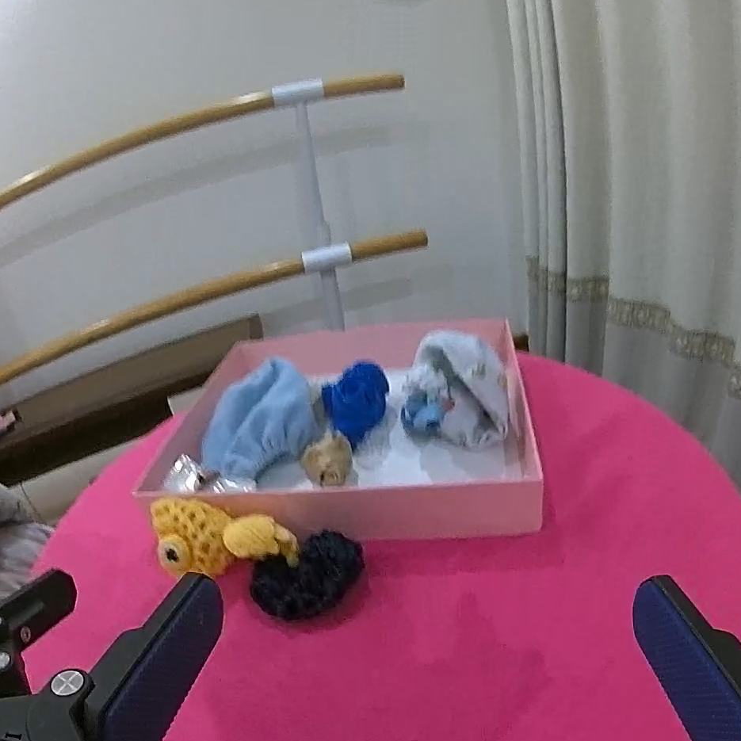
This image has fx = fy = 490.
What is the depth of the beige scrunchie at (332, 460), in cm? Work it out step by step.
Real size ≈ 3.8 cm
Opposite edges: (300, 459), (351, 459)
Size in the image = 351 - 300 = 51 px
Depth = focal length · real size / size in the image = 490 · 3.8 / 51 = 36.5 cm
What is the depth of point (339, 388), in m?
0.392
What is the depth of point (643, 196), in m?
1.049
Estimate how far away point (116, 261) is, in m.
1.265
